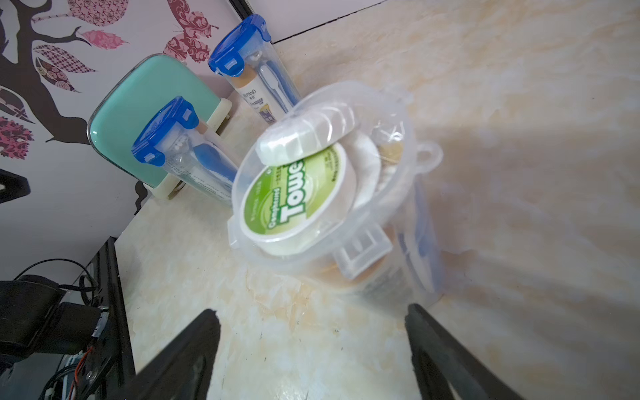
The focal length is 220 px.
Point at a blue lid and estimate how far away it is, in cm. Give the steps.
Pixel: (225, 54)
Edge pixels: (219, 70), (264, 19)
Apparent size = √((264 − 219)² + (70 − 19)²) = 68 px
Real size ≈ 8.4 cm
Depth = focal length × real size ÷ apparent size = 220 × 8.4 ÷ 68 = 27.2 cm
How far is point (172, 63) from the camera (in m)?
0.481
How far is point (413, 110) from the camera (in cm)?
26.4
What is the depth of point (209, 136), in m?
0.290
